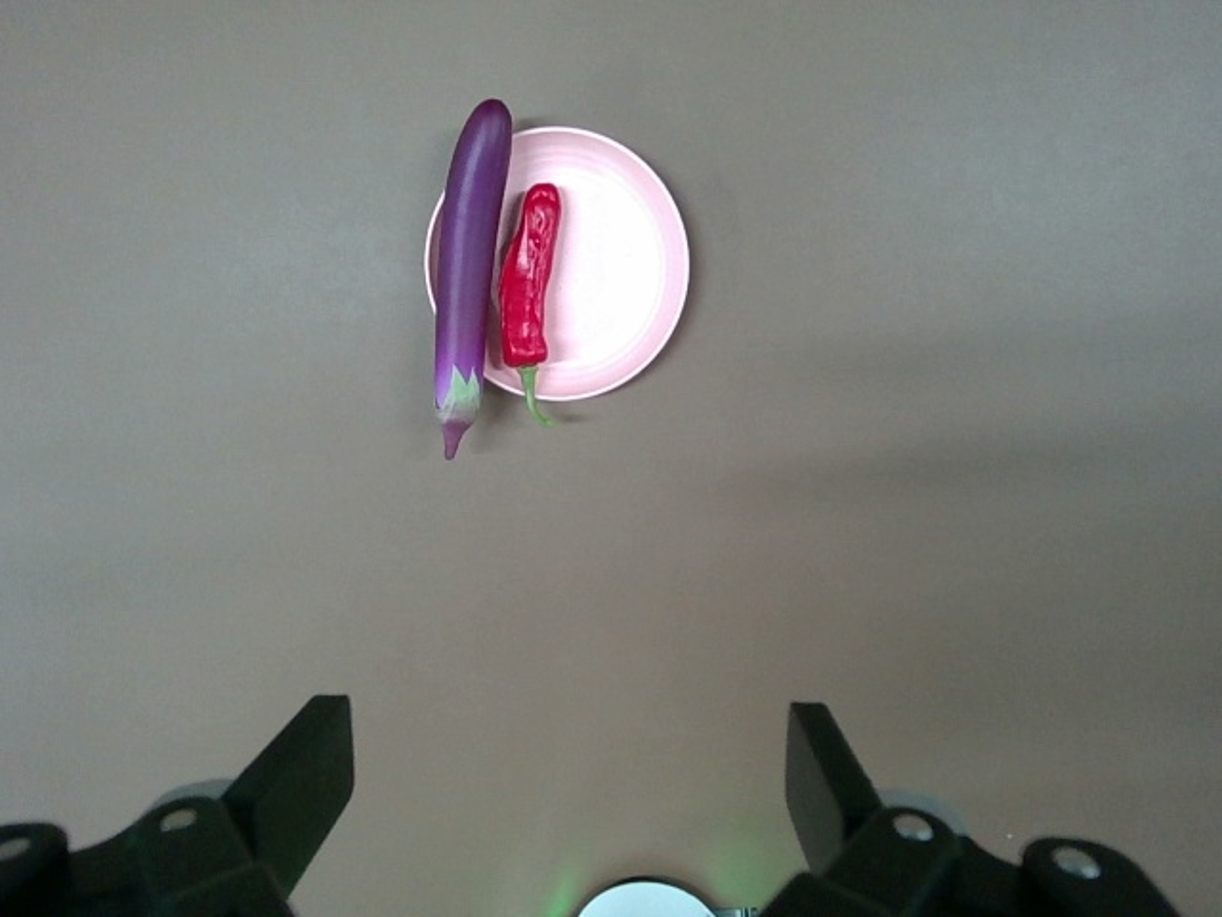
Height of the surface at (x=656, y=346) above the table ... 1.8 centimeters
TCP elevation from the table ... 44.6 centimeters
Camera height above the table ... 59.2 centimeters
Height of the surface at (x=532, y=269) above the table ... 3.9 centimeters
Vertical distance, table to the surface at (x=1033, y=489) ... 0.0 centimeters
